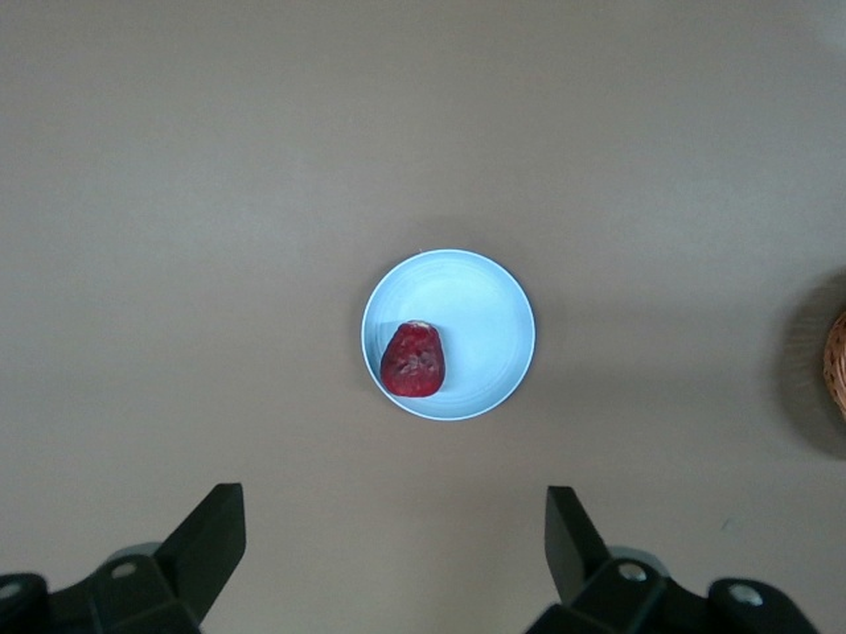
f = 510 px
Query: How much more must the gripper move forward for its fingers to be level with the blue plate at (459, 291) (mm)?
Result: 441 millimeters
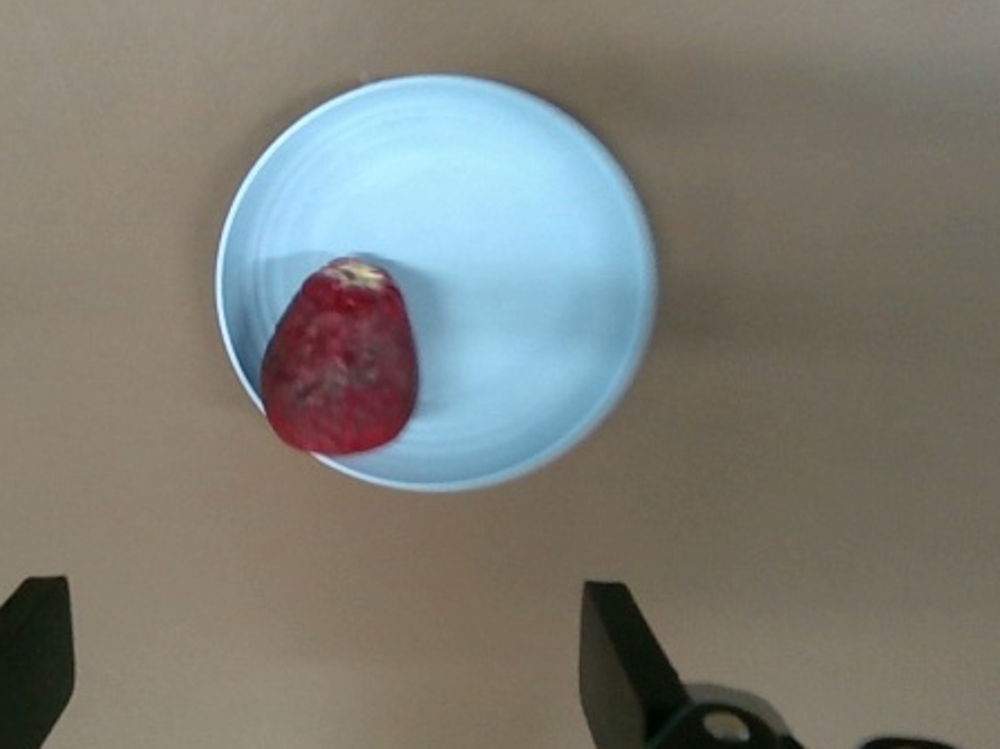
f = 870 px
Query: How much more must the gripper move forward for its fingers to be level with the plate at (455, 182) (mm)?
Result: 242 millimeters
